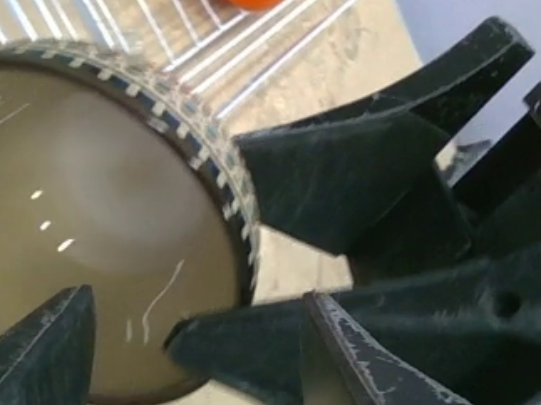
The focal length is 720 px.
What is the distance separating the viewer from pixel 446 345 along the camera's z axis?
0.180m

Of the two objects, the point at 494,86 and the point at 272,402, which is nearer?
the point at 272,402

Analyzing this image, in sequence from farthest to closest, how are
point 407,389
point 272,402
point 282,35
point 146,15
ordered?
point 282,35
point 146,15
point 272,402
point 407,389

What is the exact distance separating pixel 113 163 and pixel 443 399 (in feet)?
0.387

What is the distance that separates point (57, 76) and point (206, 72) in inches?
14.66

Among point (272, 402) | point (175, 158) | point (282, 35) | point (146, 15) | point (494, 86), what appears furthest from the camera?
point (282, 35)

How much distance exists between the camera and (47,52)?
0.547 ft

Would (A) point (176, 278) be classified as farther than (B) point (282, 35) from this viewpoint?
No

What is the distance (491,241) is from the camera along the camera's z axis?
218mm

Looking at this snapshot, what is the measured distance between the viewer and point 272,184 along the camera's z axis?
0.797 ft

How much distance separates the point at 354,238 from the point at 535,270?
0.318ft

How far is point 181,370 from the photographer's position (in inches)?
7.79

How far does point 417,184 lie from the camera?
0.254 m

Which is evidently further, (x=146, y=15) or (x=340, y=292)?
(x=146, y=15)

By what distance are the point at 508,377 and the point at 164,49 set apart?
1.234 feet

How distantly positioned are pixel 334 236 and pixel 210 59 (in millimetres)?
300

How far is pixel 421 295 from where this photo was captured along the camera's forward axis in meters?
0.178

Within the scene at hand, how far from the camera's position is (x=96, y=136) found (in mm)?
181

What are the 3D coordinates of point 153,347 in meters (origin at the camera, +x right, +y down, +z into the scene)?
(-0.033, 0.040, 0.199)

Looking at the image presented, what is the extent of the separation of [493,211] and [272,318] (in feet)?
0.272

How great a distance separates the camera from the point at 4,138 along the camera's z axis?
18.8 centimetres

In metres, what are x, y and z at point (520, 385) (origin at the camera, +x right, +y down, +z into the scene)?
(0.062, 0.045, 0.184)

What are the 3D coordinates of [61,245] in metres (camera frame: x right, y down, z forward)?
(-0.060, 0.012, 0.205)
